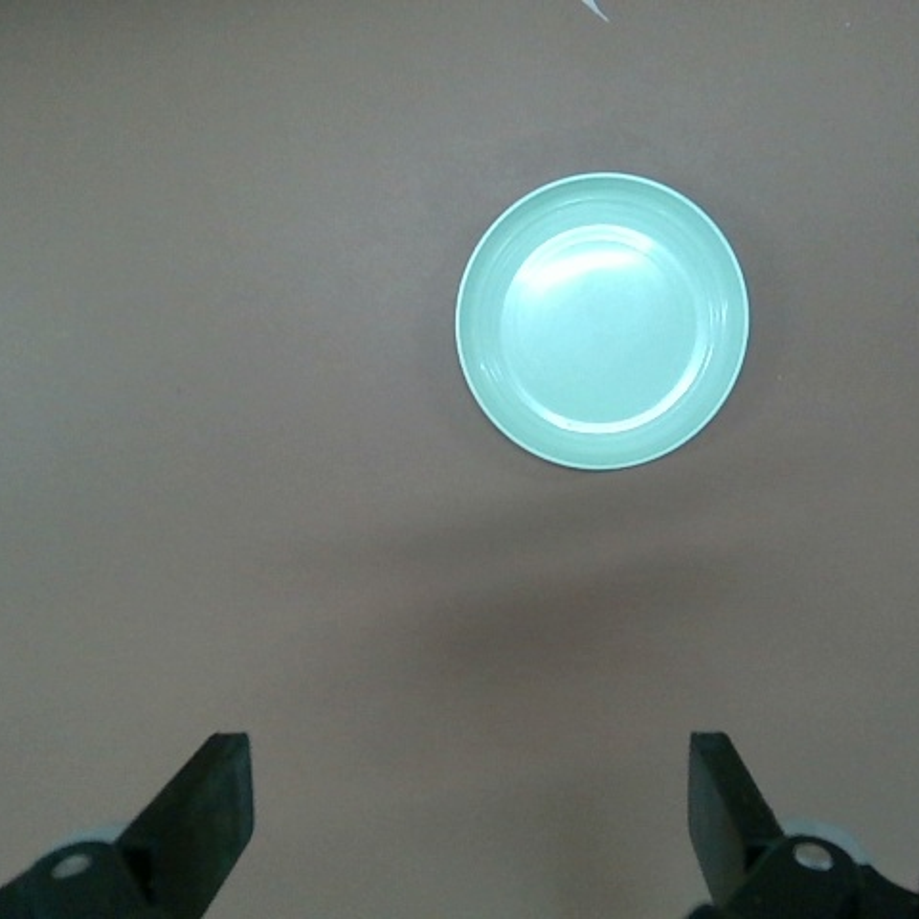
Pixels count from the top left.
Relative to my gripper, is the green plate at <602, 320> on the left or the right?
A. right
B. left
A
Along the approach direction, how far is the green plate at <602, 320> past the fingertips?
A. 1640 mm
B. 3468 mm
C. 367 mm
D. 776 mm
C
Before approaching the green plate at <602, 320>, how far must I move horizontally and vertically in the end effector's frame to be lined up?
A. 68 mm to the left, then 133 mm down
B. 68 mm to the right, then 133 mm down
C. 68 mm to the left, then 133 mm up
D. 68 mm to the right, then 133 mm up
D
